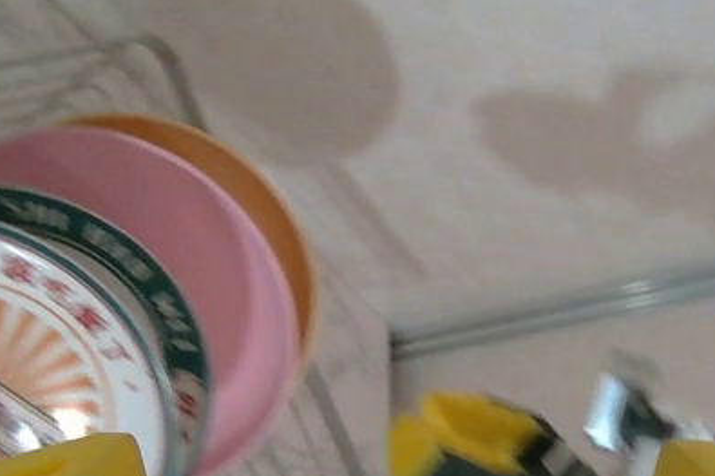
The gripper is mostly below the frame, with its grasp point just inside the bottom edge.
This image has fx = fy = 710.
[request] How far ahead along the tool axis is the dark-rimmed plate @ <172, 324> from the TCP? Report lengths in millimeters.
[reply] 185
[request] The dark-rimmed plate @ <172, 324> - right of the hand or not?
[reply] no
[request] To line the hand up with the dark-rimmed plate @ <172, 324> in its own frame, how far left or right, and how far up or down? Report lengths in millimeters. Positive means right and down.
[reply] (-100, 107)
